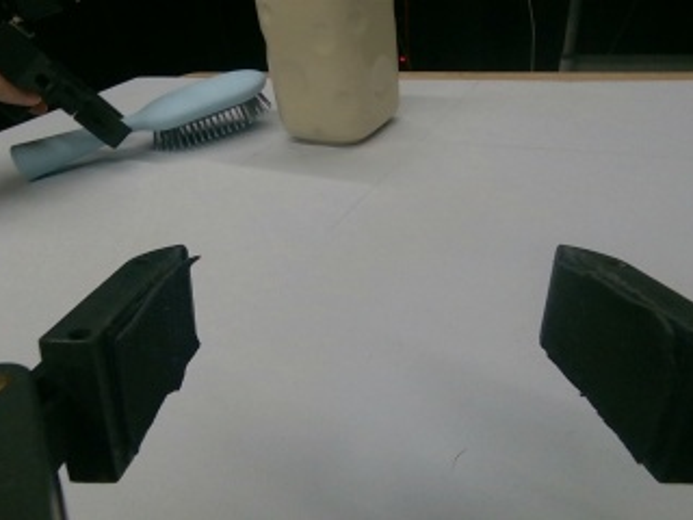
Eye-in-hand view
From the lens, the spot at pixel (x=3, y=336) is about 22.3 centimetres away.
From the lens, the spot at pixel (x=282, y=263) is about 24.4 centimetres away.
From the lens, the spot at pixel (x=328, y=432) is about 15.8 centimetres away.
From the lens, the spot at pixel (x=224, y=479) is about 14.9 centimetres away.
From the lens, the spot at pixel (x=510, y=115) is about 37.0 centimetres away.
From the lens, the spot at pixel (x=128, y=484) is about 15.1 centimetres away.
